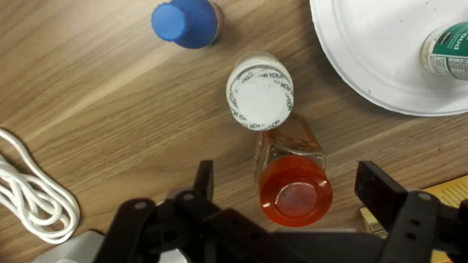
In the camera image, is it false that the orange lid near <294, 187> isn't on the blue bottle near <185, 19>'s left?
=> no
Suppose a coordinate system puts the blue bottle near <185, 19> at a lower x than the orange lid near <294, 187>. Toward which image side, left or right, does x increase?
=> right
